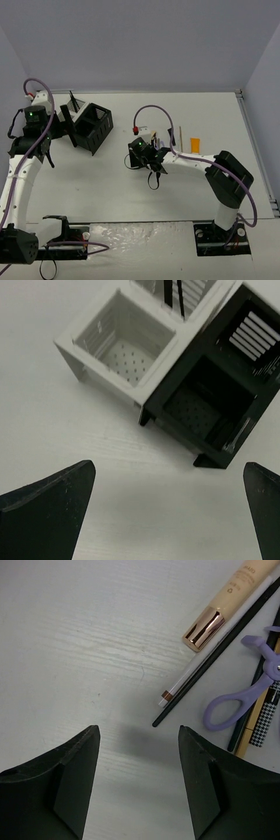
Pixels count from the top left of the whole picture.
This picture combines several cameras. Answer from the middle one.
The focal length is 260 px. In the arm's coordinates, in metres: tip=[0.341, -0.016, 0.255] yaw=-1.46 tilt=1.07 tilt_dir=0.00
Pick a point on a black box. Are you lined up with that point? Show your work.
Black box: pixel (233, 387)
Spot straight below the gripper: (143, 475)
Offset right in the picture ≈ 0.091 m
Offset up in the picture ≈ 0.098 m
Picture right, in the arm's axes = (cos(yaw), sin(yaw)) = (cos(-1.46), sin(-1.46)) = (0.111, -0.994)
Picture up, in the arm's axes = (-sin(yaw), cos(yaw)) = (0.994, 0.111)
Move = offset right × picture right + offset up × picture up = 0.091 × (0.111, -0.994) + 0.098 × (0.994, 0.111) = (0.108, -0.080) m
New position = tip + move = (0.341, -0.016) + (0.108, -0.080) = (0.449, -0.096) m
Length of the move = √(0.108² + (-0.080)²) = 0.134 m
Lined up (within 0.02 m)? 0.134 ≥ 0.02, so no
